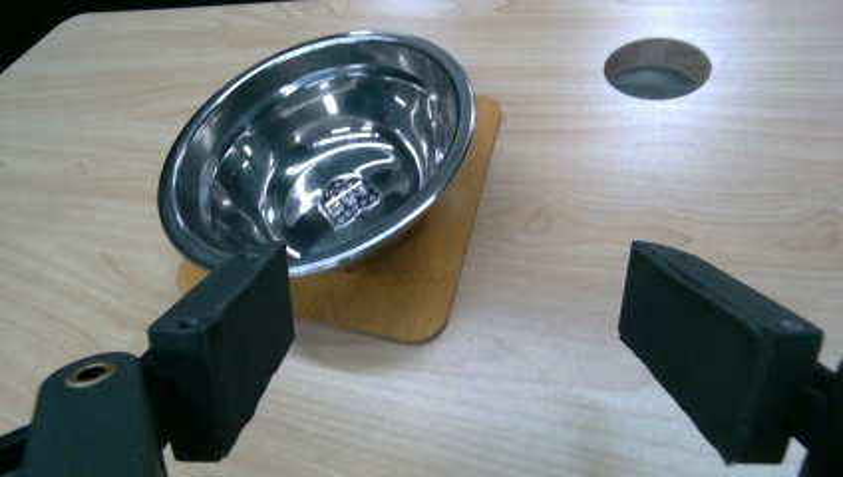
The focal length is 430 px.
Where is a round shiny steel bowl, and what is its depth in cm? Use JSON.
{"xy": [315, 158], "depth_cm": 22.0}
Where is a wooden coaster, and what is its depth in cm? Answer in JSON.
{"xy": [384, 297], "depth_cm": 18.2}
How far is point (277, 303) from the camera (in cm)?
8.9
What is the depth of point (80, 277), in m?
0.235
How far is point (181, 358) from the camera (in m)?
0.064
